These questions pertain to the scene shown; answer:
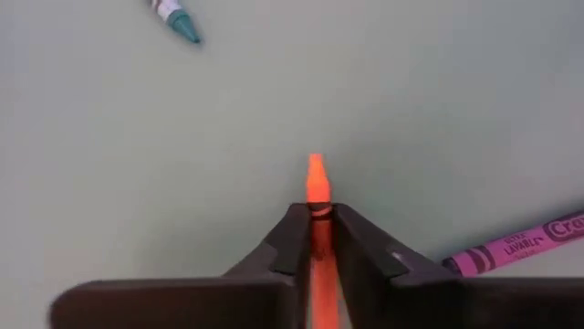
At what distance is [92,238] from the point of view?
11.5 cm

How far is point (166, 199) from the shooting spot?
114 millimetres

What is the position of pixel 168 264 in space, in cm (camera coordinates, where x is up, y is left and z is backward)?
(-3.7, 4.9, -11.4)

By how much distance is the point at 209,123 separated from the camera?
0.369ft

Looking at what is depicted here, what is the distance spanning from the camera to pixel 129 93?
4.47 inches

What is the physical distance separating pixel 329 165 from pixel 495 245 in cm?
6.8

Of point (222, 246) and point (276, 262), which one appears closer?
point (276, 262)

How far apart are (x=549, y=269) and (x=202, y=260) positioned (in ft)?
0.430

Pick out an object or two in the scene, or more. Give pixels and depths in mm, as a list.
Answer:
- orange crayon (317, 178): 107 mm

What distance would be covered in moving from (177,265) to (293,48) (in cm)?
9.3

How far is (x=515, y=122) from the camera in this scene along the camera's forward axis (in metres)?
0.108

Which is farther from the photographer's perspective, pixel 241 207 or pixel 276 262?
pixel 241 207

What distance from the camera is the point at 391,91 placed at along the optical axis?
11.0 centimetres

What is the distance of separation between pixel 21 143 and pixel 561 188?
208mm

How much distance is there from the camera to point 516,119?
108mm

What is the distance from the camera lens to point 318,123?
0.362 ft

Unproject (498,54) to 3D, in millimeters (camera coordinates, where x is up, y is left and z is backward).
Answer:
(41, -74, -107)
